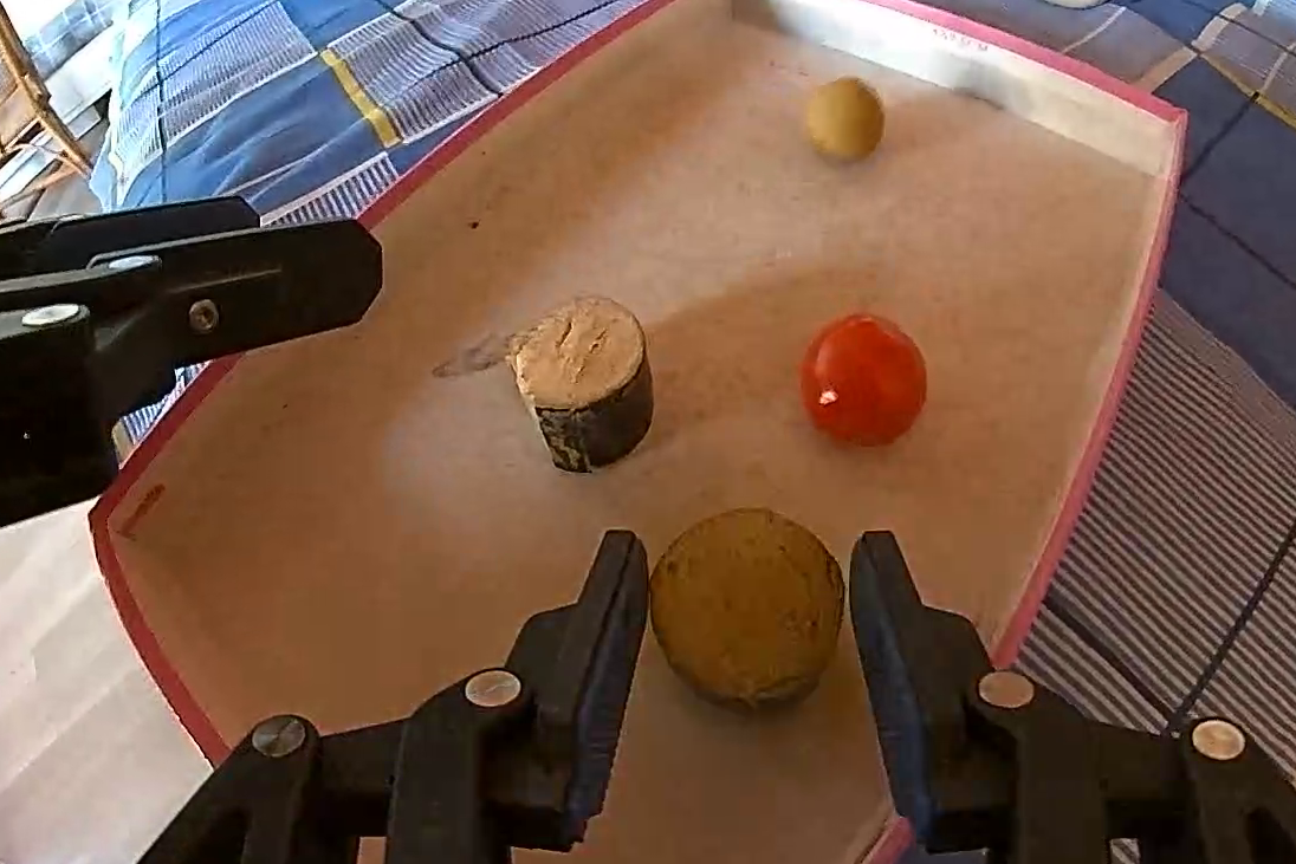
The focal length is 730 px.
Moving the red tomato near (864, 378) which way, left or right, would make it more off-centre in the picture?
1. right
2. left
Answer:
1
Which fits the blank to make this true, closer to or farther from: 'the small beige round fruit near (843, 118) is ___ the camera than the round yellow-brown fruit near (746, 615)'?
1. closer to
2. farther from
Answer:
2
